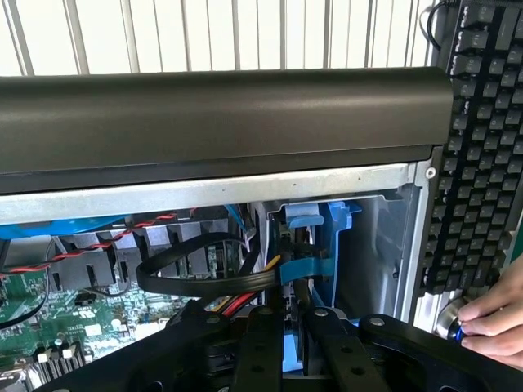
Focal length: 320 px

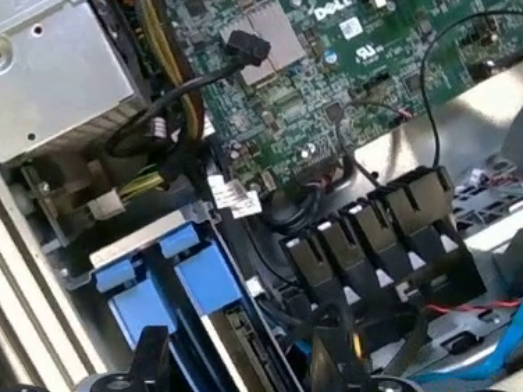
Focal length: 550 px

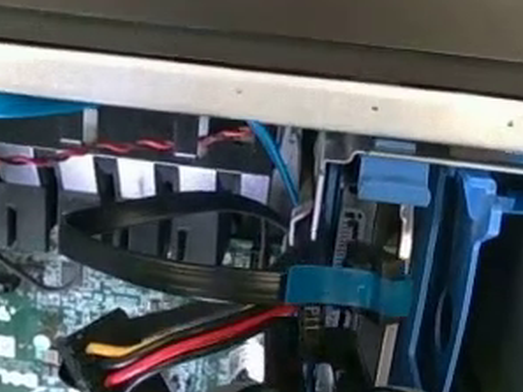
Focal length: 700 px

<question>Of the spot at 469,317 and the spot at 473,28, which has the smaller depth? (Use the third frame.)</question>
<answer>the spot at 473,28</answer>
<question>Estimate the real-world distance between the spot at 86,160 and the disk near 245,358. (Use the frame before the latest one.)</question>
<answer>0.166 meters</answer>
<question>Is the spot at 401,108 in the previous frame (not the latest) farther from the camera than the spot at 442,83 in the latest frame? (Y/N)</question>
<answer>Y</answer>
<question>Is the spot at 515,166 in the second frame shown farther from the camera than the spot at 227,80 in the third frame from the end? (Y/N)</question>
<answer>Y</answer>
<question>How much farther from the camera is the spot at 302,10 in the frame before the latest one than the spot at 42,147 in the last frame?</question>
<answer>0.149 meters</answer>
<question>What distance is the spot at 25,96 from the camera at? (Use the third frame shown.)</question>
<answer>0.158 meters</answer>
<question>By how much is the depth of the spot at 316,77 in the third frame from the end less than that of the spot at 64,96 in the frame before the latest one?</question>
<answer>0.092 meters</answer>
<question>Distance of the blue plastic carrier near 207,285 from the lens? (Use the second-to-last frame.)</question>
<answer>0.240 meters</answer>
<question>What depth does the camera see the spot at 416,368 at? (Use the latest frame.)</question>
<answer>0.215 meters</answer>
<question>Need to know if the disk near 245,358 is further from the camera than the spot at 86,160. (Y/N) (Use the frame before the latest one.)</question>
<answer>N</answer>
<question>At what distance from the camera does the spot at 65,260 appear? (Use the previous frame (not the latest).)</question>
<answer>0.233 meters</answer>
